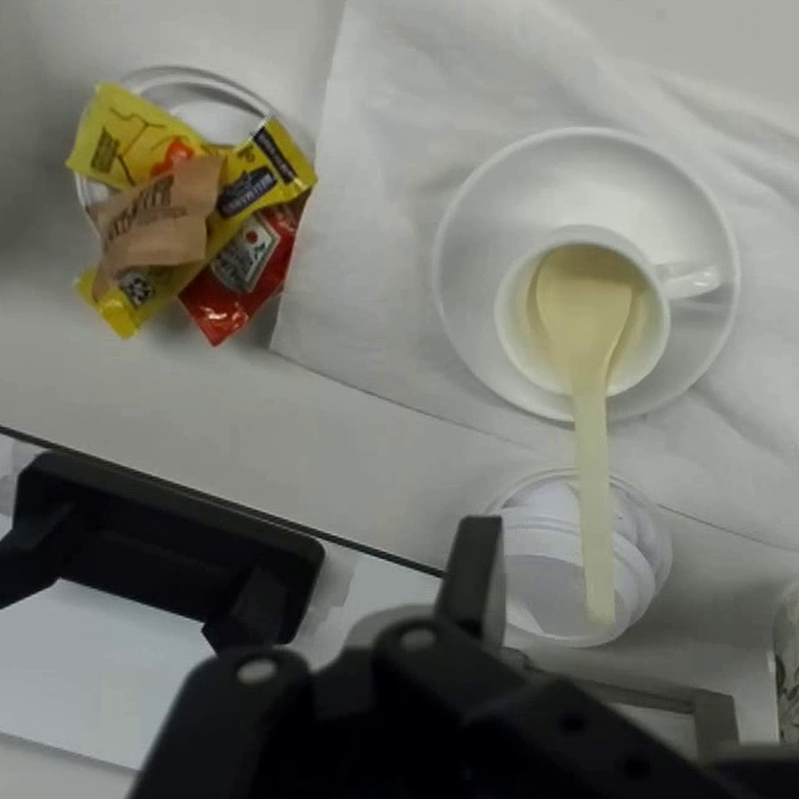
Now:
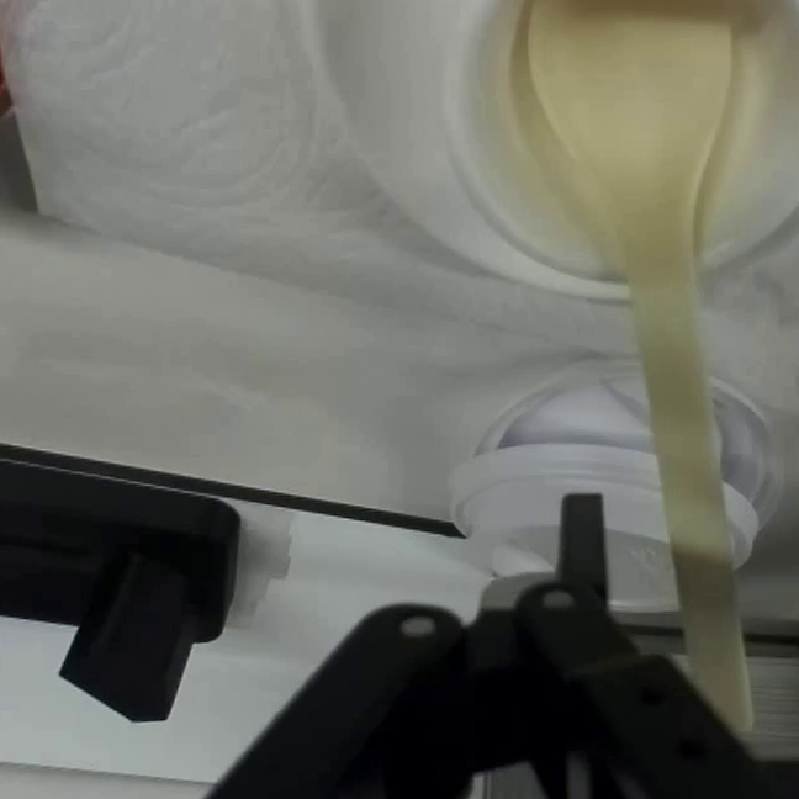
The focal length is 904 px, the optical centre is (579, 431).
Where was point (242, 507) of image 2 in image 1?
[328, 546]
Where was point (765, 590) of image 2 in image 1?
[669, 659]
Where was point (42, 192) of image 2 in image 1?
[275, 337]
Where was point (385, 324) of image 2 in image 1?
[441, 432]
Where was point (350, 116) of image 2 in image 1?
[446, 312]
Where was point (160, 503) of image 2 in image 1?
[281, 535]
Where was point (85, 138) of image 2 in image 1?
[309, 311]
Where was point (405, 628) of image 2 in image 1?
on the gripper
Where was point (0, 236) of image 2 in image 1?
[241, 358]
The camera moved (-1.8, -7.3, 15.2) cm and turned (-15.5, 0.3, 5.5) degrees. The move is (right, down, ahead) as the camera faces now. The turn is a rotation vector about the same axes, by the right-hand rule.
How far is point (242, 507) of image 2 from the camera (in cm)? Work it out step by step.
In image 1: (328, 546)
Lens distortion: small
Corrected for the turn = (328, 546) rotated by (15.5, -0.3, -5.5) degrees = (324, 324)
Disparity in y = 324 − 507 = -183 px
Pixels from centre = 324 − 431 = -107 px
Depth = (focal length × move down − pixels from centre × move ahead) / disparity = (904 × (-7.3) − (-107) × 15.2) / (-183) = (-6599.2 − (-1626.4)) / (-183) = -4972.8 / (-183) = 27.2 cm
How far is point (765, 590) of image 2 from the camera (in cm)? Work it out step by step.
In image 1: (669, 659)
Lens distortion: small
Corrected for the turn = (669, 659) rotated by (15.5, -0.3, -5.5) degrees = (671, 401)
Disparity in y = 401 − 590 = -189 px
Pixels from centre = 401 − 431 = -30 px
Depth = (focal length × move down − pixels from centre × move ahead) / disparity = (904 × (-7.3) − (-30) × 15.2) / (-189) = (-6599.2 − (-456)) / (-189) = -6143.2 / (-189) = 32.5 cm
